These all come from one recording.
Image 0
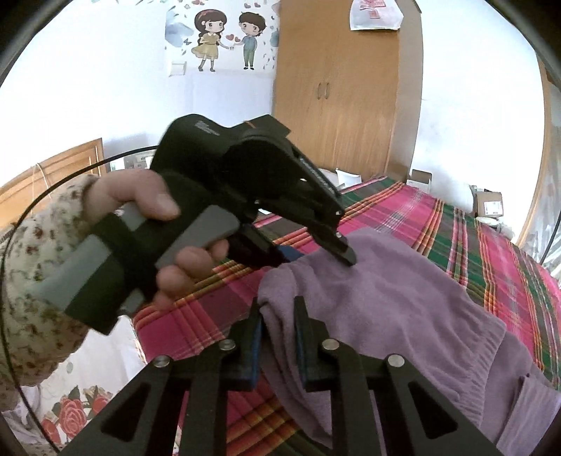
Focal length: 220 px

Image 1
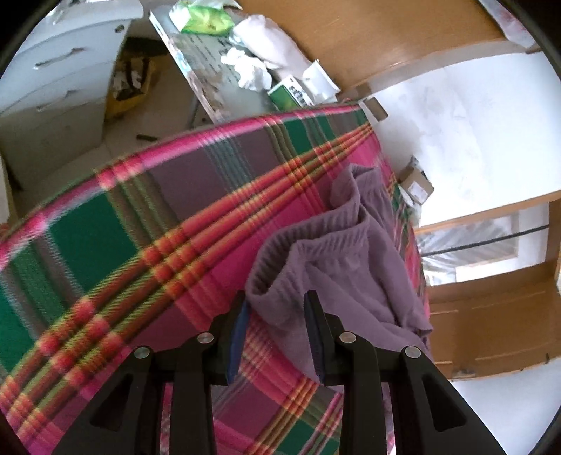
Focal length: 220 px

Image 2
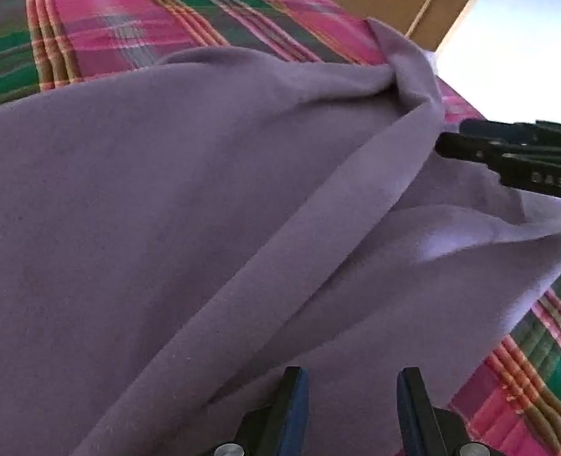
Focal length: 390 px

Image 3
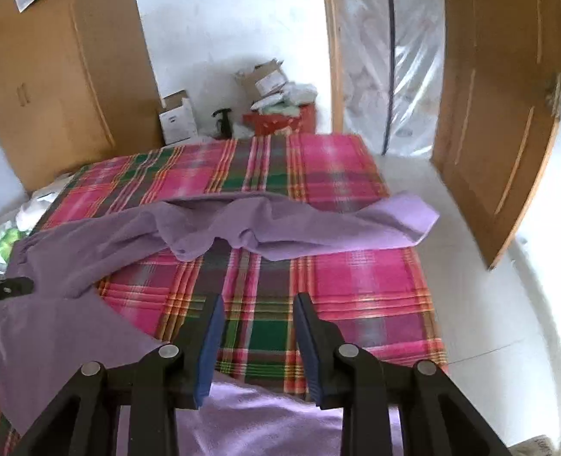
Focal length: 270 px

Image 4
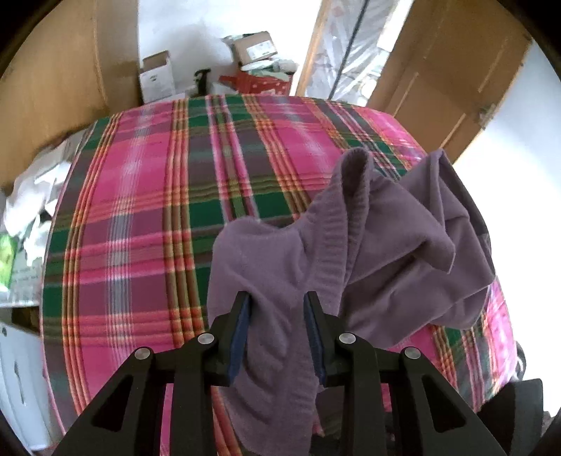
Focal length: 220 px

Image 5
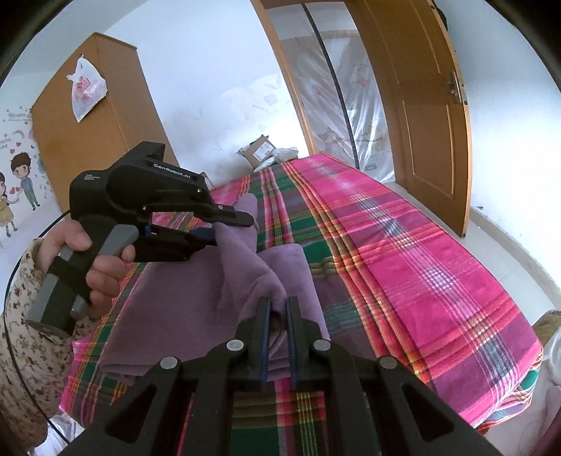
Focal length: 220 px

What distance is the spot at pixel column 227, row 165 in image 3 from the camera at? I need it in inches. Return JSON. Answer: {"answer_in": 19.9}
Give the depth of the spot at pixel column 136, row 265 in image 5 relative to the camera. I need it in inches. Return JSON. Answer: {"answer_in": 16.4}
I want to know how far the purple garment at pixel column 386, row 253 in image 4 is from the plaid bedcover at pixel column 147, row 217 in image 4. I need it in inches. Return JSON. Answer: {"answer_in": 9.5}
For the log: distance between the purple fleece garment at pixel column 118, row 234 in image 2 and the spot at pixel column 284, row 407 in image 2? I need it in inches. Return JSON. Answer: {"answer_in": 3.0}
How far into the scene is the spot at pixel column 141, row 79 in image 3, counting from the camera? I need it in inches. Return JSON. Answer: {"answer_in": 41.7}
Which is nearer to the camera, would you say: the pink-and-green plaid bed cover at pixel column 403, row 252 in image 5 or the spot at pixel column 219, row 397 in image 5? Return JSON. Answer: {"answer": "spot at pixel column 219, row 397 in image 5"}
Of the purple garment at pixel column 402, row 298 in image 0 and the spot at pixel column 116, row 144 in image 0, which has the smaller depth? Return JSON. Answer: {"answer": "purple garment at pixel column 402, row 298 in image 0"}
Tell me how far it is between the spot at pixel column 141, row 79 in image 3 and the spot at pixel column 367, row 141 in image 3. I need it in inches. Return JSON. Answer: {"answer_in": 58.9}
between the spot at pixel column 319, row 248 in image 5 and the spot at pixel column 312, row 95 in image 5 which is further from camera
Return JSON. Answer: {"answer": "spot at pixel column 312, row 95 in image 5"}
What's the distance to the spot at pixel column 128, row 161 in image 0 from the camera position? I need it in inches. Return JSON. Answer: {"answer_in": 30.1}
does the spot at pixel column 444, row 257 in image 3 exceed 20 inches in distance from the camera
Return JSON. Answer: {"answer": true}
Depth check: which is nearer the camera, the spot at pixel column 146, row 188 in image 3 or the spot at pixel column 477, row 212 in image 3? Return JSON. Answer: {"answer": "spot at pixel column 146, row 188 in image 3"}
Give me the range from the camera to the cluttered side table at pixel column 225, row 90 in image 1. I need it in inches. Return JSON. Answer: {"answer_in": 12.1}
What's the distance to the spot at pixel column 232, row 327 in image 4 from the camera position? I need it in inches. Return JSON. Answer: {"answer_in": 3.3}
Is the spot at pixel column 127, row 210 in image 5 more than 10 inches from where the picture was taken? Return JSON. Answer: {"answer": false}
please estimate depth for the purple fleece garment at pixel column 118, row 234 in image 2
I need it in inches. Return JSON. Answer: {"answer_in": 4.9}
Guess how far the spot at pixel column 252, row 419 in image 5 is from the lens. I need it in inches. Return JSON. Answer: {"answer_in": 4.5}
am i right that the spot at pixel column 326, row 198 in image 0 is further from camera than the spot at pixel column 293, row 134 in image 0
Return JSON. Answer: {"answer": false}
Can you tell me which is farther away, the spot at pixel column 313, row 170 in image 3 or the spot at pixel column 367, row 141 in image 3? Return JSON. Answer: {"answer": "spot at pixel column 367, row 141 in image 3"}
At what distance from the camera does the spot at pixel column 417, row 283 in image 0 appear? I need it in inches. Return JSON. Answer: {"answer_in": 7.5}
